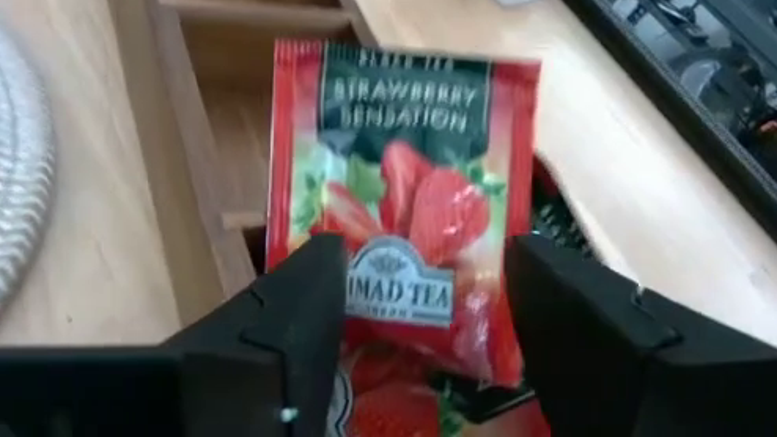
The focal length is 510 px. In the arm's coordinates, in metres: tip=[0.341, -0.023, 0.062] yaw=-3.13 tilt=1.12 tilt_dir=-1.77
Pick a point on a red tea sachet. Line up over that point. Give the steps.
Red tea sachet: pixel (406, 170)
Going straight down, the gripper lands at: (425, 241)
Offset right in the image ≈ -0.010 m
Offset up in the image ≈ 0.008 m
Image right, in the arm's axes = (cos(yaw), sin(yaw)) = (cos(-3.13), sin(-3.13)) = (-1.000, -0.012)
Image up, in the arm's axes = (-sin(yaw), cos(yaw)) = (0.012, -1.000)
Move = offset right * image right + offset up * image up = -0.010 * (-1.000, -0.012) + 0.008 * (0.012, -1.000) = (0.010, -0.008) m
Goal = tip + move = (0.341, -0.023) + (0.010, -0.008) = (0.351, -0.031) m
Distance to move = sqrt(0.010^2 + (-0.008)^2) = 0.013 m
Lined up before the move (within 0.02 m)? 0.013 < 0.02, so yes
